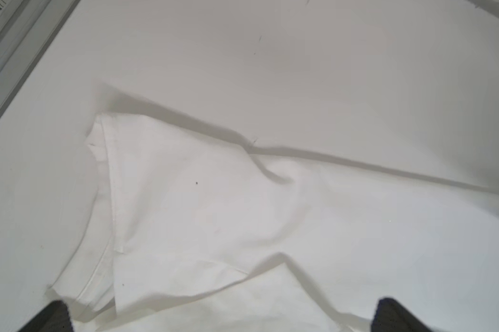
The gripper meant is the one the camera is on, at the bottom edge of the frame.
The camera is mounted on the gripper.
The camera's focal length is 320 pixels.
How far left/right must the TCP travel to sit in line with the white cloth seen at (211, 212)? The off-center distance of the white cloth seen at (211, 212) from the gripper centerline is 0.4 inches left.
From the fingertips, how far forward (along the gripper axis) is the white cloth seen at (211, 212)? The fingertips would draw even with the white cloth seen at (211, 212) after a forward move of 7.3 inches.
